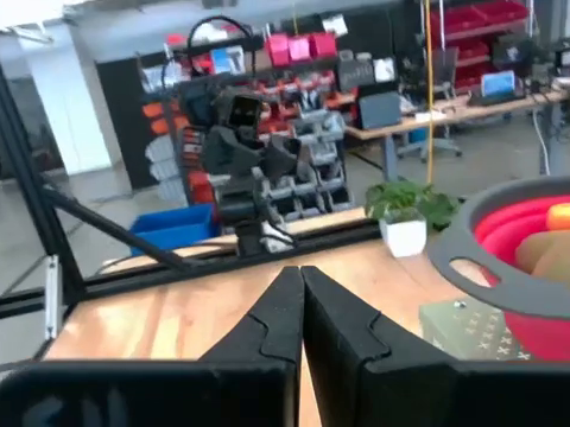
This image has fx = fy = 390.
Q: The spot at pixel 479,320 or the spot at pixel 312,40: which one is farther away from the camera? Tell me briefly.
A: The spot at pixel 312,40 is the farther one.
Q: The spot at pixel 545,196 or the spot at pixel 88,91: which one is farther away from the camera? Tell me briefly.
A: The spot at pixel 88,91 is the farther one.
Q: The spot at pixel 102,40 or the spot at pixel 341,230: which one is farther away from the camera? Tell me briefly.
A: The spot at pixel 102,40 is the farther one.
Q: What is the distance between the camera and the spot at pixel 48,71? Round it. Tell me briefly.
A: Estimated at 4.4 meters.
Q: Estimate the real-world distance between the spot at pixel 102,40 and the spot at pixel 48,71. Round it. Tell me briefly.
A: roughly 0.8 meters
